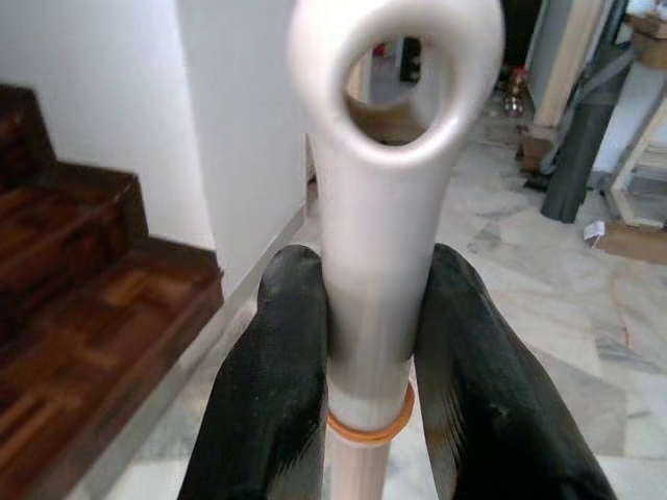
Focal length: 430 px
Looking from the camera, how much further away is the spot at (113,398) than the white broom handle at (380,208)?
27.0 inches
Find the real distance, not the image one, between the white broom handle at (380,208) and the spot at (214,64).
34.9 inches
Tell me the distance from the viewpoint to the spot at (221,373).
2.8 inches
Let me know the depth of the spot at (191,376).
38.0 inches
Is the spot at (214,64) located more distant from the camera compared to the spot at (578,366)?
nope
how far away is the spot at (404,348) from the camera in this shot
3.6 inches
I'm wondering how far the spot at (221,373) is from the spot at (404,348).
1.5 inches
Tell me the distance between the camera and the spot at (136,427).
32.0 inches
